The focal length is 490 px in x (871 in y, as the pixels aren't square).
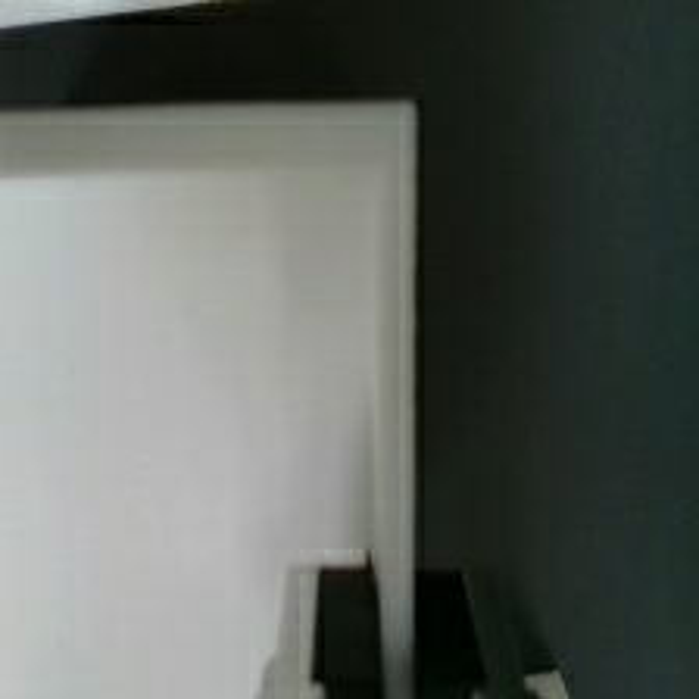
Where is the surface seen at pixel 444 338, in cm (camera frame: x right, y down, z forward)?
(3.4, -0.1, 18.6)

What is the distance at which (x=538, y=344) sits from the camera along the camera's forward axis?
18.8 centimetres

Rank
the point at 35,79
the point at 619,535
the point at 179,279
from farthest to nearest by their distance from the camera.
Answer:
1. the point at 619,535
2. the point at 35,79
3. the point at 179,279

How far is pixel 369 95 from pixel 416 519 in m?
0.093

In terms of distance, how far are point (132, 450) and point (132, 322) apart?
0.067 feet

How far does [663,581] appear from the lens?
0.201m

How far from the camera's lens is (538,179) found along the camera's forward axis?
0.180 m

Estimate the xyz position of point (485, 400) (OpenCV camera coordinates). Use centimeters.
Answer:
(5.0, 1.2, 19.0)

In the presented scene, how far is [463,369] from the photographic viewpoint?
0.617 feet

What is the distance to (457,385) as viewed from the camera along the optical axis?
0.620ft

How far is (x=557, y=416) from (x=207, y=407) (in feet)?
0.429

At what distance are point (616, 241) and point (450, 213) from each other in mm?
62

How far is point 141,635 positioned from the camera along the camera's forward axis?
0.476 feet

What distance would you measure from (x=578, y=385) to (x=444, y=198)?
67 millimetres

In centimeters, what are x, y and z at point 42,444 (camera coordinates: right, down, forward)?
(-8.7, 1.6, 13.9)

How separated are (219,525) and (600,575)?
0.152m

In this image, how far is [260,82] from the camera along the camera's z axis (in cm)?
17.4

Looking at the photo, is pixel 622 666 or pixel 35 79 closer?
pixel 35 79

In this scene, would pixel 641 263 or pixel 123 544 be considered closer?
pixel 123 544

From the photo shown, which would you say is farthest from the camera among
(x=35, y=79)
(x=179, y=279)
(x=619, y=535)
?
(x=619, y=535)

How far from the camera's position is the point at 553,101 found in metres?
0.177

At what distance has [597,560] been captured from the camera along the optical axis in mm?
199
